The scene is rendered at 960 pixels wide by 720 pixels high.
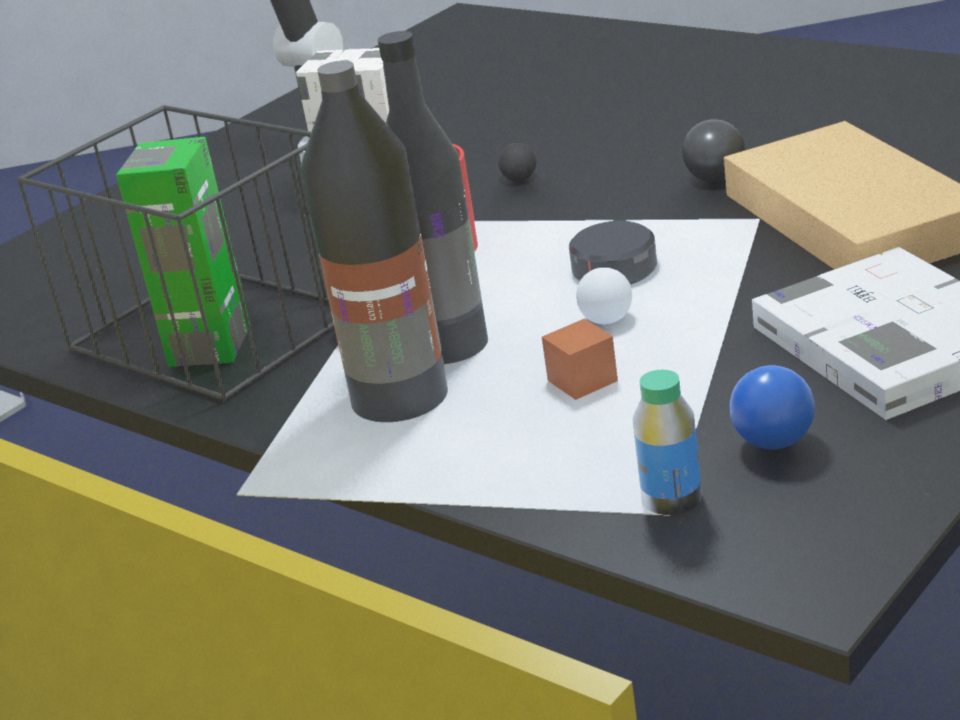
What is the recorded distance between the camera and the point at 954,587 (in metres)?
2.150

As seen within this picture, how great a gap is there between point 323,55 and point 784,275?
570mm

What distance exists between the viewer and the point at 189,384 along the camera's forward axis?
1.539m

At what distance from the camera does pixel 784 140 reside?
1739 millimetres

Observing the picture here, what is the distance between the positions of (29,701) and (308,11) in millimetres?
879

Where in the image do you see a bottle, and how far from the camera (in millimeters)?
[372,255], 1362 millimeters

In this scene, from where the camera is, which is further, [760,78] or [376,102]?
[760,78]

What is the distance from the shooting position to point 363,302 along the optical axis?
1384 millimetres

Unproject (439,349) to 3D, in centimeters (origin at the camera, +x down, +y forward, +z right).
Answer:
(-0.9, 144.8, -3.5)

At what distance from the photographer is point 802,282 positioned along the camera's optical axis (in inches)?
58.87

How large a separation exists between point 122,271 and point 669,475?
0.789 meters

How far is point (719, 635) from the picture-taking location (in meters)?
1.173

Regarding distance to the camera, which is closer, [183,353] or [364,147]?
[364,147]

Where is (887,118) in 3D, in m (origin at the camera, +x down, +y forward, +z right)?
(-0.272, 1.863, 0.459)

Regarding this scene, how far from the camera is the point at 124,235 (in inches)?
74.17

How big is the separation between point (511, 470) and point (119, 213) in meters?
0.789

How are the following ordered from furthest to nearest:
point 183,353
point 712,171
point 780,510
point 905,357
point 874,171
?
point 712,171 → point 874,171 → point 183,353 → point 905,357 → point 780,510

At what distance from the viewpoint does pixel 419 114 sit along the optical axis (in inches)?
56.04
